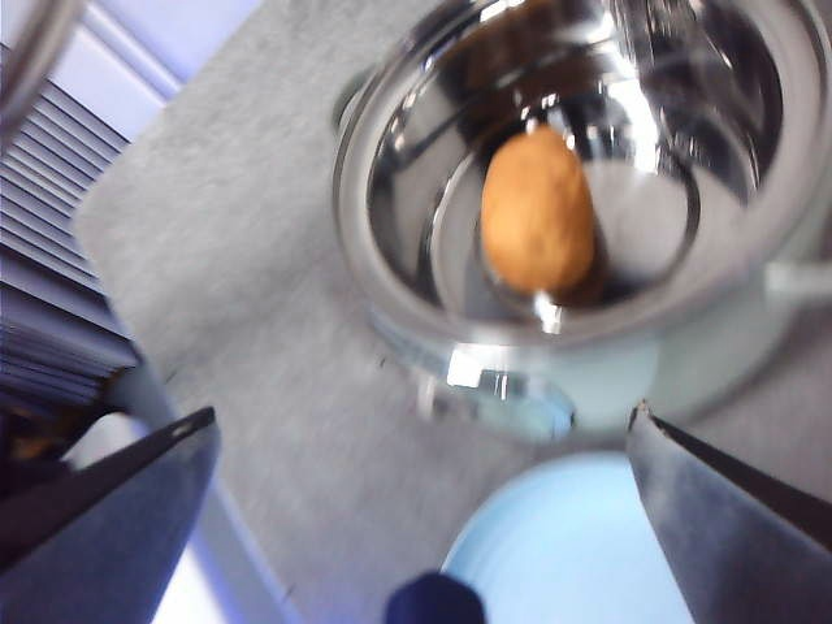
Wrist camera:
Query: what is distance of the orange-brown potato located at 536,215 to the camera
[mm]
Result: 302 mm
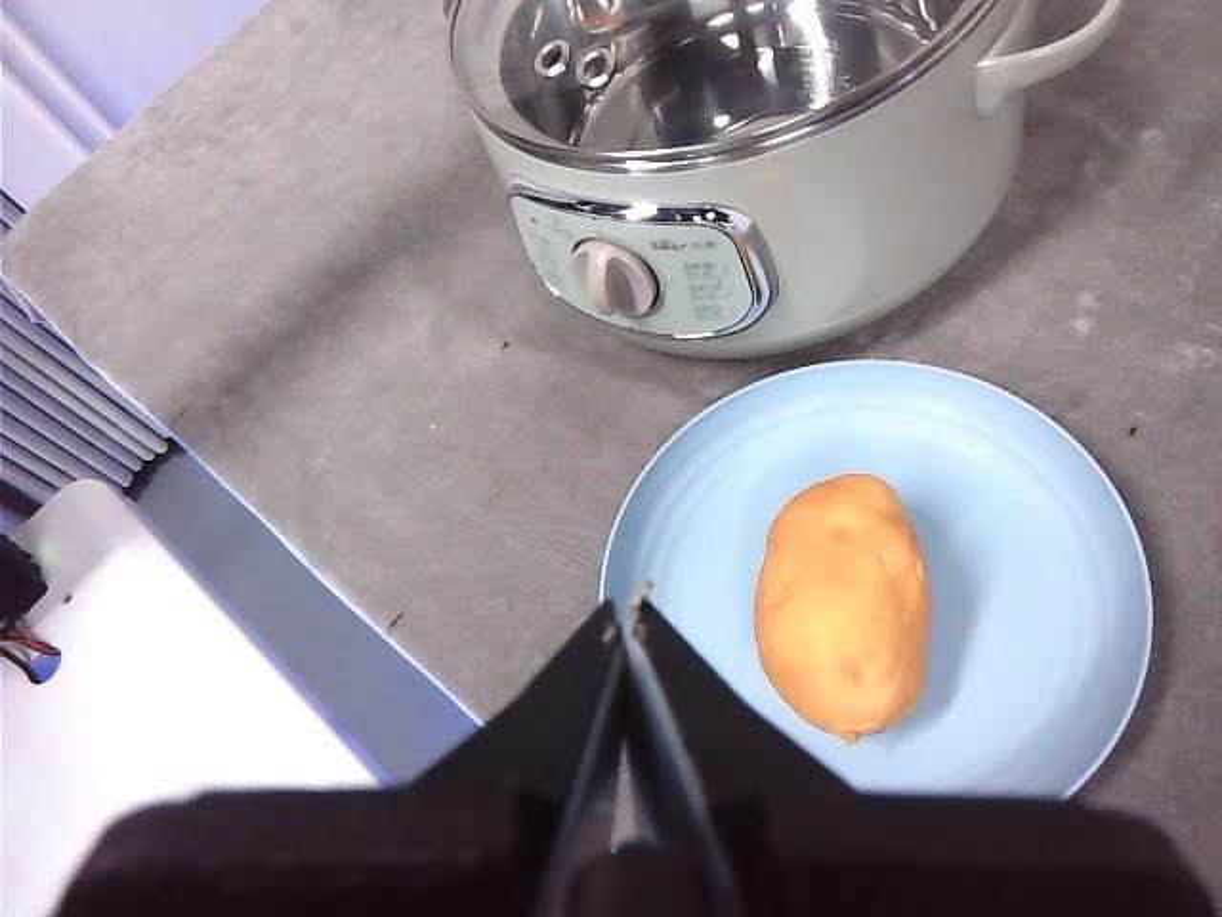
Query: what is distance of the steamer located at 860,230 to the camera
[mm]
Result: 339 mm
